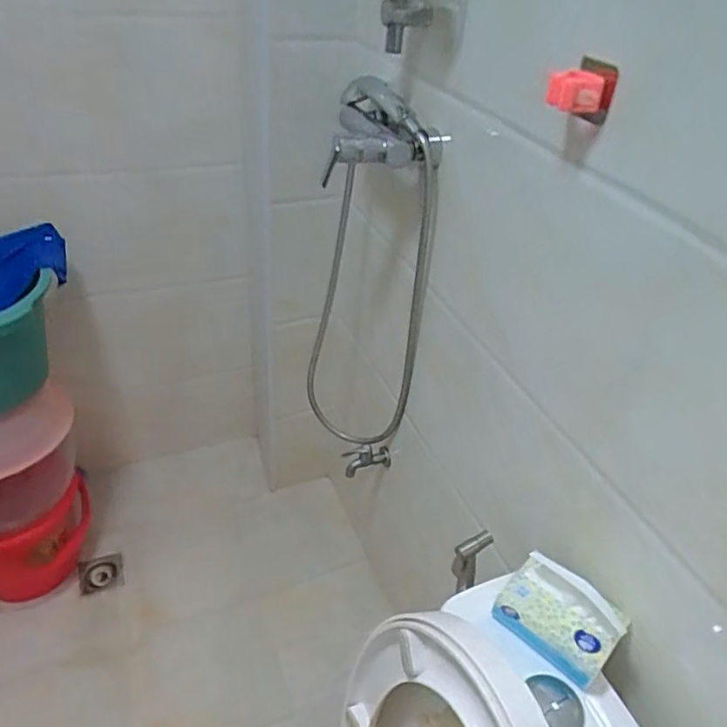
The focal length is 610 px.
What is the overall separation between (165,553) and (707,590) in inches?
59.23

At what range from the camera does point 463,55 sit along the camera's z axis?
2.929 feet

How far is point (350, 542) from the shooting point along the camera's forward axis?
1743 millimetres

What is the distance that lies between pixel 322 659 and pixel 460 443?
2.187 feet

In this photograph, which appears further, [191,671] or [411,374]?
[191,671]

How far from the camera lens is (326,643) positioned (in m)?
1.549

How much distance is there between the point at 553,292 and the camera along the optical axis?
1.151m

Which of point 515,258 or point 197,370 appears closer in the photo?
point 515,258

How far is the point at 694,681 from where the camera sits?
0.728 meters

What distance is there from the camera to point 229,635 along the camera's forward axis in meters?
1.613

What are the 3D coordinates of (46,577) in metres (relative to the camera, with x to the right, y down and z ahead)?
(-0.815, 0.550, 1.567)

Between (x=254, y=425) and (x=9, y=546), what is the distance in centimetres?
75.1

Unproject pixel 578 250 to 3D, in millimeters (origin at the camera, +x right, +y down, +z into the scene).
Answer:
(377, -198, 1069)

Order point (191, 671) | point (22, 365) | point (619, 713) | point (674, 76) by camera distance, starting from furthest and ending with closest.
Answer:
point (191, 671) > point (22, 365) > point (674, 76) > point (619, 713)

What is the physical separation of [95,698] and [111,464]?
2.426 feet

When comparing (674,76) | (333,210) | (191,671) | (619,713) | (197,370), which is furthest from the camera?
(197,370)

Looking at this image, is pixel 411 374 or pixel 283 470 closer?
pixel 411 374

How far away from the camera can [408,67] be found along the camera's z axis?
0.970 m

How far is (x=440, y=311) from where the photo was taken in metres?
1.158

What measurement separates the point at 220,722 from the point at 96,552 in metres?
0.632

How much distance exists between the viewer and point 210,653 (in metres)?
1.581

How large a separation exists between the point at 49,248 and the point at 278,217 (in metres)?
0.506

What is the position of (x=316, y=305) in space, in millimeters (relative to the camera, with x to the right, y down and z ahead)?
(-115, -143, 1503)
